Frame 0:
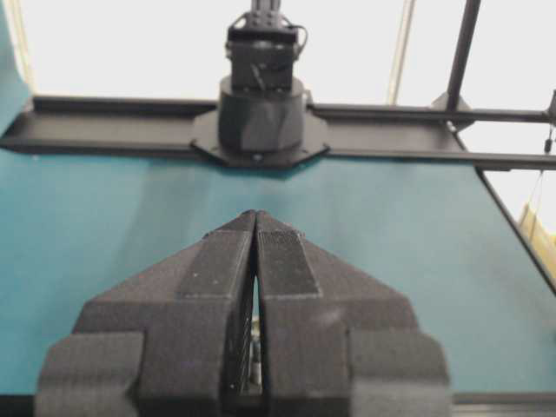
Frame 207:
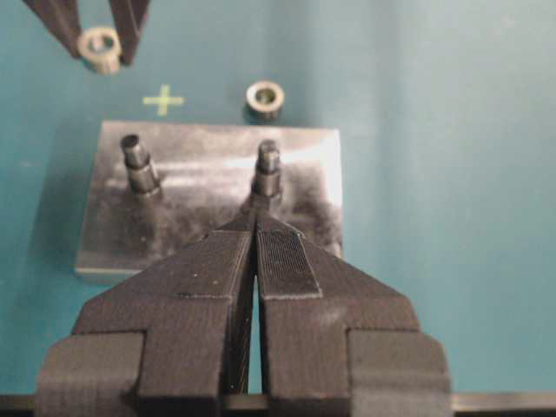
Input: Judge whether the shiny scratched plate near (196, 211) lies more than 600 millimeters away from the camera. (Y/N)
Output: N
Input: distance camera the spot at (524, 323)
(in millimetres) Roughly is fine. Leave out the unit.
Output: 319
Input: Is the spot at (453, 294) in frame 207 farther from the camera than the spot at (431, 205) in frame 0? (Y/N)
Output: N
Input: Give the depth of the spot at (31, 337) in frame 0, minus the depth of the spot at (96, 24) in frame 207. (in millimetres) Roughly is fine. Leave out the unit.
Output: 85
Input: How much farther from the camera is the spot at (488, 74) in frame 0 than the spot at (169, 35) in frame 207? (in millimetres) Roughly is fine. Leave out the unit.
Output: 1043
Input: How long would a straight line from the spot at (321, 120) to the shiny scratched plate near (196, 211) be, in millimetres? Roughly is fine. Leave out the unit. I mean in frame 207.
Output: 115
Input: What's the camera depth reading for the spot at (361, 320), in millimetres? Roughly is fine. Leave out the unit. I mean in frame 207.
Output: 82
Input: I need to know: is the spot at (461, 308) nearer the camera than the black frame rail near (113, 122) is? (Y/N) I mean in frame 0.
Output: Y
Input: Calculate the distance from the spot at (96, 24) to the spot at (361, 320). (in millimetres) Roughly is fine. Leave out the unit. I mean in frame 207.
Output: 392
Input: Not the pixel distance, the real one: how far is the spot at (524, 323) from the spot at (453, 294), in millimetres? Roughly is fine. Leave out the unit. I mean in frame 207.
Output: 43
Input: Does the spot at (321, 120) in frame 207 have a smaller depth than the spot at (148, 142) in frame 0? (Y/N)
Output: Y
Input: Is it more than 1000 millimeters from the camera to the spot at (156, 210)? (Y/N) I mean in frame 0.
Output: N
